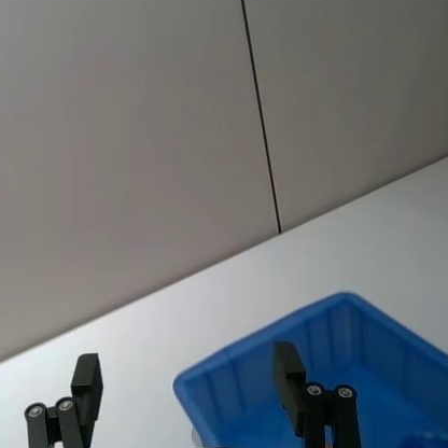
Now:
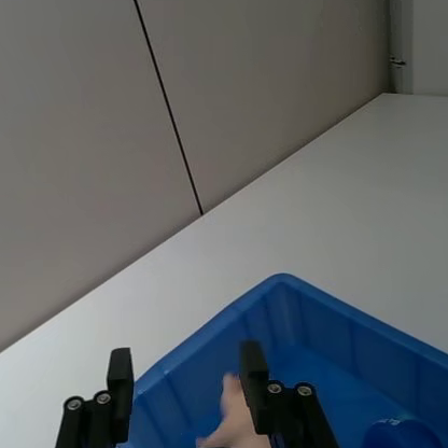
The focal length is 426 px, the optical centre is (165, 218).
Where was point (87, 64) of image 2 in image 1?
[198, 86]
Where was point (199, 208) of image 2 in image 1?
[278, 227]
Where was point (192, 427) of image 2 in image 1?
[246, 411]
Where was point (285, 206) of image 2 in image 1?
[364, 236]
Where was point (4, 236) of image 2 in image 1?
[107, 224]
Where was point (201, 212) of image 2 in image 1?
[280, 231]
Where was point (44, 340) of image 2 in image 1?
[126, 319]
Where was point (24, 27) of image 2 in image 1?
[151, 52]
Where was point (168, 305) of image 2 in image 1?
[239, 307]
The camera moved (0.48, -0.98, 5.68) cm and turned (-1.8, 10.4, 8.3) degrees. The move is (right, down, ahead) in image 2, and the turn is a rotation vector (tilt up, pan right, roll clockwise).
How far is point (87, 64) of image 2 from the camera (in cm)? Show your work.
Match in image 1: (198, 86)
Lens distortion: small
Without the rotation = (198, 86) rotated by (1.8, -10.4, -8.3) degrees = (100, 72)
Shift in x = 100 − 87 = 13 px
Pixels from centre = 100 − 165 = -65 px
Depth = (focal length × move right − pixels from centre × move ahead) ÷ shift = (426 × 0.48 − (-65) × 5.68) ÷ 13 = (204.48 − (-369.2)) ÷ 13 = 573.68 ÷ 13 = 44.1 cm
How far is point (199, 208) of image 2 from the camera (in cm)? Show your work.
Match in image 1: (278, 227)
Lens distortion: small
Without the rotation = (278, 227) rotated by (1.8, -10.4, -8.3) degrees = (198, 203)
Shift in y = 203 − 208 = -5 px, too small to triangulate
Depth ≈ 57.2 cm
